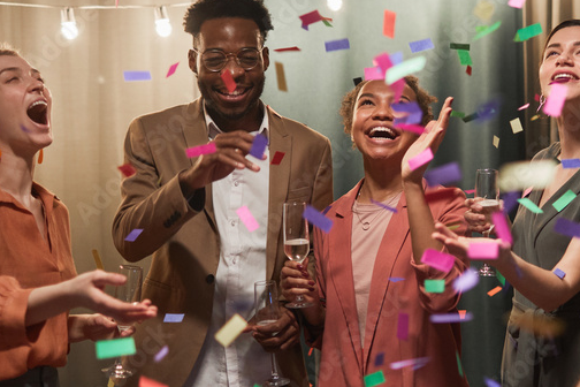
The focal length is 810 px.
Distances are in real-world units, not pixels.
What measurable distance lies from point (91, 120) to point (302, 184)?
5.49 ft

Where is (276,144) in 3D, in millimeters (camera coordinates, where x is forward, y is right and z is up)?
(2452, -37, 146)

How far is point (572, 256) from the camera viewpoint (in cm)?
195

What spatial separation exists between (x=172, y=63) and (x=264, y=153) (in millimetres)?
1485

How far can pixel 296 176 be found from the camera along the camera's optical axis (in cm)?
243

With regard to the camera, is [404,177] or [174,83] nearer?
[404,177]

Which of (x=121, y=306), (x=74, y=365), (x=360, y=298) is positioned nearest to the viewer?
(x=121, y=306)

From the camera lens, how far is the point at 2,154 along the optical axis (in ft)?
7.34

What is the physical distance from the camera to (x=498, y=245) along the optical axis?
177 centimetres

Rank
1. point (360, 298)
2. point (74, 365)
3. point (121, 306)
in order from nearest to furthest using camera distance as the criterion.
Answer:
point (121, 306) → point (360, 298) → point (74, 365)

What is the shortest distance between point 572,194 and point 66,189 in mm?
2462

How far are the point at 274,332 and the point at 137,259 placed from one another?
17.3 inches

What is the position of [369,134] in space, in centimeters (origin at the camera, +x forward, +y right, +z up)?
(231, 23, 17)

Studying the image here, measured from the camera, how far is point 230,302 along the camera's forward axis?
93.3 inches

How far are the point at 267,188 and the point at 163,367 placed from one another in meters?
0.59

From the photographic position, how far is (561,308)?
6.73 ft

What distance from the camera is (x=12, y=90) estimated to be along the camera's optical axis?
2.25 metres

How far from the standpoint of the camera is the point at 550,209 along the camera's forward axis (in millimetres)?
2112

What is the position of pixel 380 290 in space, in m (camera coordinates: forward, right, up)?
(2.17, 0.24, -0.26)

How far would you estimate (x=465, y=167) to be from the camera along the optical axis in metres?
3.61

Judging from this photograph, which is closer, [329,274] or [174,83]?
[329,274]

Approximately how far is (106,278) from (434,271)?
0.80 metres

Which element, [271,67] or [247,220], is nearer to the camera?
[247,220]
